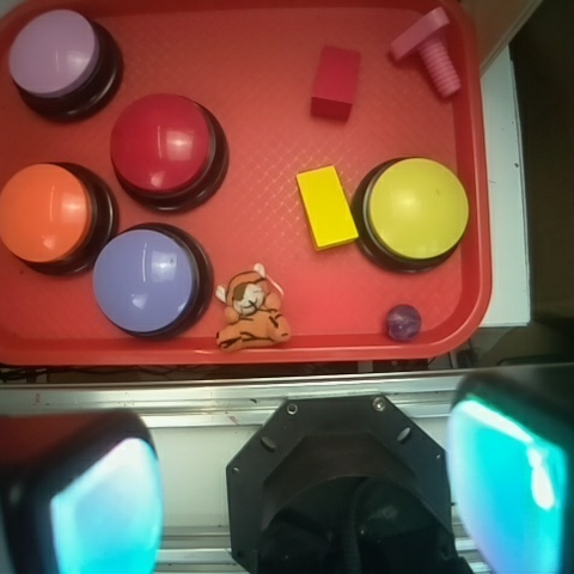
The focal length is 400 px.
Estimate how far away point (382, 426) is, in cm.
27.4
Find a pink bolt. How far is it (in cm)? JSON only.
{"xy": [423, 38], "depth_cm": 29.6}
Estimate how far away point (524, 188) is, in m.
0.324
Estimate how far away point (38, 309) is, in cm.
30.0
